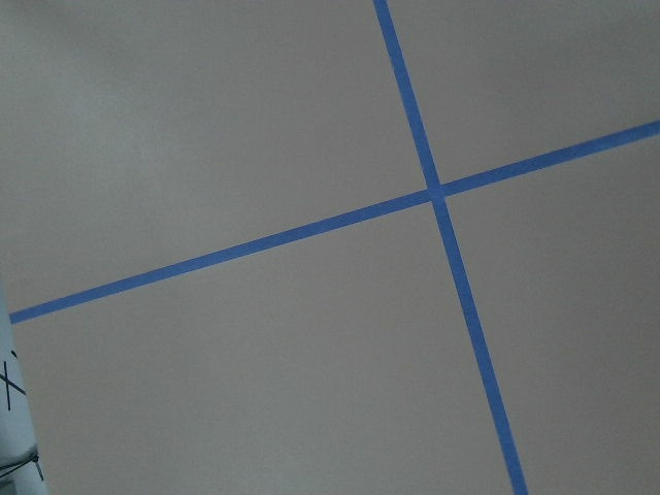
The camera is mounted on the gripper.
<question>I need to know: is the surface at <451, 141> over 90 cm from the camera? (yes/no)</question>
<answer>no</answer>
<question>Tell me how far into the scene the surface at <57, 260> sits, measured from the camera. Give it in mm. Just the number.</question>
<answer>422</answer>
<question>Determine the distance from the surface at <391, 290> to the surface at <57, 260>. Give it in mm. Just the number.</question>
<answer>293</answer>
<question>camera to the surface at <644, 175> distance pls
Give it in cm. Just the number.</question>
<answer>33.8</answer>
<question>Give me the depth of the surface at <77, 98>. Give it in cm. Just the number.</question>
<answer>42.1</answer>
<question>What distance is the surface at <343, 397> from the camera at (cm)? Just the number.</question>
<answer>37.4</answer>
